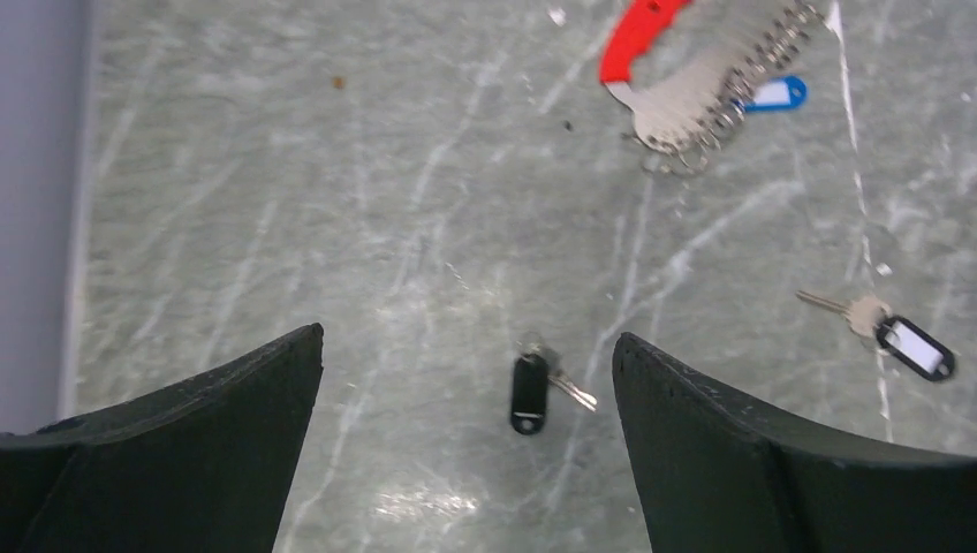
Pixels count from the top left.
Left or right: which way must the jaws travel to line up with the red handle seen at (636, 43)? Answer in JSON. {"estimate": "right"}
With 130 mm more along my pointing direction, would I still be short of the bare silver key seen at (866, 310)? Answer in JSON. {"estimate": false}
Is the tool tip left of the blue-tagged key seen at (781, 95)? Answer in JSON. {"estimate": true}
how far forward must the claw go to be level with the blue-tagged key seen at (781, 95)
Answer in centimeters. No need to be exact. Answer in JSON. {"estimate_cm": 21}
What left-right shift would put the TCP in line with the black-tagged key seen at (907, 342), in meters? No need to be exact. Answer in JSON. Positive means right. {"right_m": 0.25}
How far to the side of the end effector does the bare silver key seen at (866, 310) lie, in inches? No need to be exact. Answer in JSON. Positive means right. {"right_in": 9}
